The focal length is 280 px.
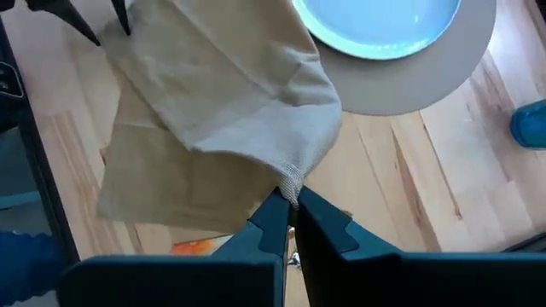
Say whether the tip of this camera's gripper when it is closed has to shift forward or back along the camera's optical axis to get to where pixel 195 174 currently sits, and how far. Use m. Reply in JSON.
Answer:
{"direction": "forward", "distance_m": 0.236}

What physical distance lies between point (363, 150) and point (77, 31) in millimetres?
406

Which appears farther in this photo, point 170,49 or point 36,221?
point 36,221

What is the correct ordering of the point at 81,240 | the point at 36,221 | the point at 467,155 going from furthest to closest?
the point at 36,221 > the point at 467,155 > the point at 81,240

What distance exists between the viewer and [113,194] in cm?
34.3

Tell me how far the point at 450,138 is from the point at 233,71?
0.308 m

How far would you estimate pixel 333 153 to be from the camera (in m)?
0.368

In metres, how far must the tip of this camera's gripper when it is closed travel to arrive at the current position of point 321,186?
0.260

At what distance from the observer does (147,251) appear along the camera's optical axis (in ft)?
1.115

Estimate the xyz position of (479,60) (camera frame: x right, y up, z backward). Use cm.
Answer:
(29.9, 13.4, -39.6)

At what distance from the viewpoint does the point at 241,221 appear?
0.348m

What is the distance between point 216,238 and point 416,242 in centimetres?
26.2

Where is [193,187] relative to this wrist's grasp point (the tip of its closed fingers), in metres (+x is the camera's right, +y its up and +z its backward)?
(-0.110, -0.023, -0.238)

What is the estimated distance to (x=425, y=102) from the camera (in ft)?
1.257

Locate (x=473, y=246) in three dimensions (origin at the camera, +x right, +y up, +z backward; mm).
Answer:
(271, -125, -370)

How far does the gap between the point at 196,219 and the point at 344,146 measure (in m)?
0.213

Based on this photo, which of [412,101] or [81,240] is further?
[412,101]

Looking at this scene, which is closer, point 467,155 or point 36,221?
point 467,155

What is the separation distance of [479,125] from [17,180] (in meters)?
1.363

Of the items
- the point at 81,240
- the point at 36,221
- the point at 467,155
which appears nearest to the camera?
the point at 81,240

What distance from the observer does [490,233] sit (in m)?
0.374

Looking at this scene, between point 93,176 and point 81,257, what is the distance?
99 mm

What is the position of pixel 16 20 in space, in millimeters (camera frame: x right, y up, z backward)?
(-328, 170, -353)

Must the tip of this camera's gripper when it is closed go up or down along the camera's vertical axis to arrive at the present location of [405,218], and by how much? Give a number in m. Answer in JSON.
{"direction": "down", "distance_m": 0.068}

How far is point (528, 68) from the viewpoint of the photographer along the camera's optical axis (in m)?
0.400

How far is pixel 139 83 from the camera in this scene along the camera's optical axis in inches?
13.82

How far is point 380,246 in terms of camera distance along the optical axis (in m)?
0.061
